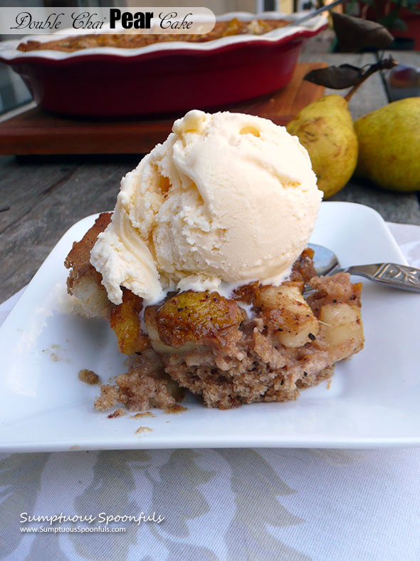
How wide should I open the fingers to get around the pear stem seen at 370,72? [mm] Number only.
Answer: 5
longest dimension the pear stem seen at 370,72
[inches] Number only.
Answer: 1.6
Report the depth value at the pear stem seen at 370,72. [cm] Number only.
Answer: 50.3
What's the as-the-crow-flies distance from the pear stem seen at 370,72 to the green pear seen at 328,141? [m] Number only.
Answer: 0.081
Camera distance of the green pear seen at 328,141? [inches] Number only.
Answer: 18.0
